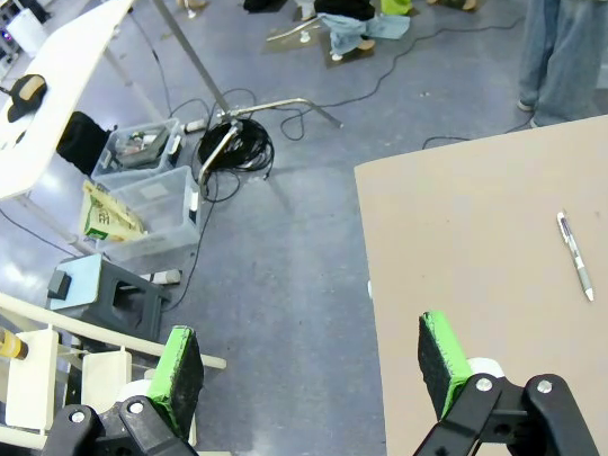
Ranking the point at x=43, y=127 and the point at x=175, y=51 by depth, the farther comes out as the point at x=175, y=51.
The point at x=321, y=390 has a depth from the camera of 1.35 metres.
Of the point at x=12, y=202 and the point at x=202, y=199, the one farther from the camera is the point at x=12, y=202.
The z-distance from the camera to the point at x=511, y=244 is 0.54 metres.
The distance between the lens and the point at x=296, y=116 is 2.06 metres.
